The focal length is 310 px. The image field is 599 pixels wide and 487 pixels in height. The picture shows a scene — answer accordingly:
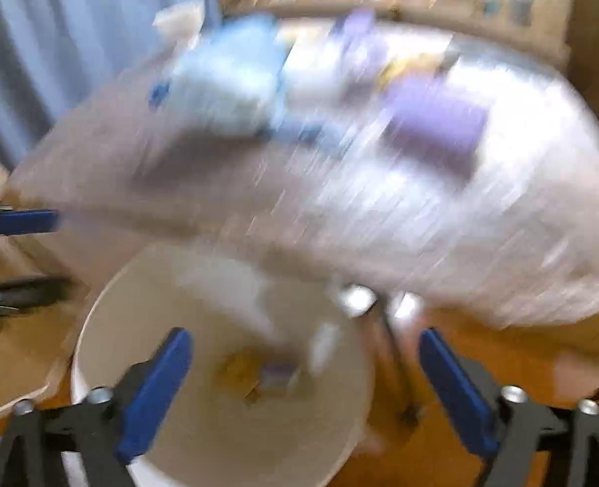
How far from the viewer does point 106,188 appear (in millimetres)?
212

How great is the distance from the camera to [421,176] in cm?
17.4

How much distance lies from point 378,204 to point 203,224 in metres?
0.103

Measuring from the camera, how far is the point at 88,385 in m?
0.216

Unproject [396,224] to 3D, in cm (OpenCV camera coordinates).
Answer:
(5.2, -1.0, 15.7)

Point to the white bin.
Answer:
(223, 479)

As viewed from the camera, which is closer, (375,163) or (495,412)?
(495,412)

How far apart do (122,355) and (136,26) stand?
1.346 meters

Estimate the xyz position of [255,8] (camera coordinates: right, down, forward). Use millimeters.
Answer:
(-268, -1362, 1363)

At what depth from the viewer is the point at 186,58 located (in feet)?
0.584

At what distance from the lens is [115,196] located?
0.204 meters

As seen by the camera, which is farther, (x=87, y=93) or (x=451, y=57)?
(x=87, y=93)

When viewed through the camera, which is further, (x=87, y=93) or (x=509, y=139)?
(x=87, y=93)

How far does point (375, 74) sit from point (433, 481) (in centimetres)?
105.4

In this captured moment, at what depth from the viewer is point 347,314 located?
0.230m

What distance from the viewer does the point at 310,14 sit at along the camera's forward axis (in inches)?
51.95

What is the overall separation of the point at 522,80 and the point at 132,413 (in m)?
0.456

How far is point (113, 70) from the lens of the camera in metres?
0.917
